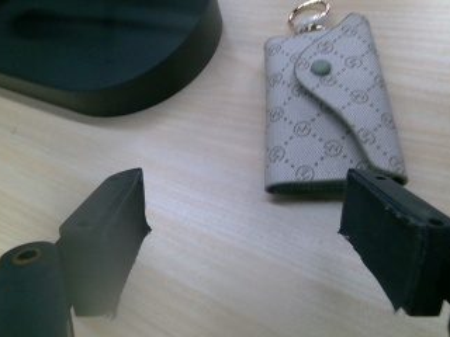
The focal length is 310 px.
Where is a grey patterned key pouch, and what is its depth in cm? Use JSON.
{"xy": [331, 132], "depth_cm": 15.0}
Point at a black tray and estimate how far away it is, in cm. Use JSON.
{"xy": [100, 56], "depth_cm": 25.1}
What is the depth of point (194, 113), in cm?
20.4
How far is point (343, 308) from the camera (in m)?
0.13
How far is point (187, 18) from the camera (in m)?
0.24
